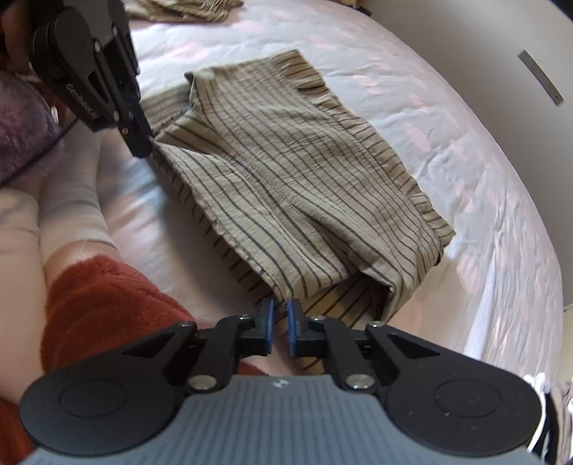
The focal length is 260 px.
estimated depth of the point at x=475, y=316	30.9 cm.
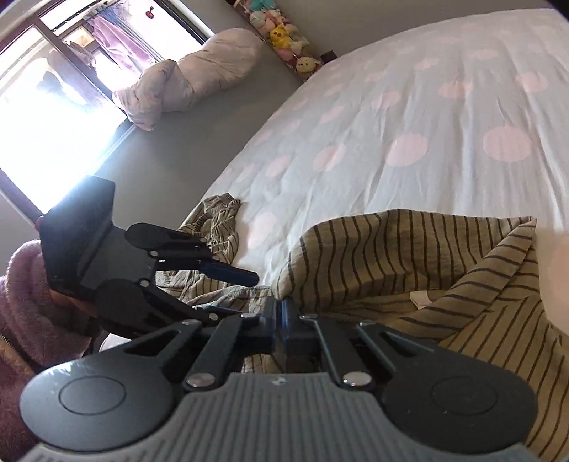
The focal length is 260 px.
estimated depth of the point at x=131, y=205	135.3 cm.
